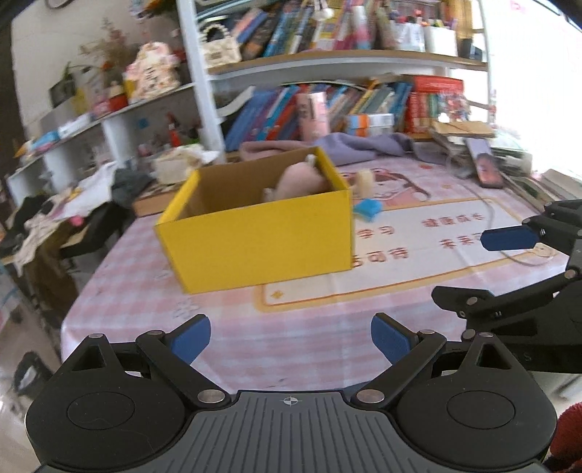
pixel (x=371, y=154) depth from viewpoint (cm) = 70.3
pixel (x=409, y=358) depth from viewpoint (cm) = 7.5
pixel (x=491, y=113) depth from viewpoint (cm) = 65.2
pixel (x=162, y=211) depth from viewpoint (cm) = 62.3
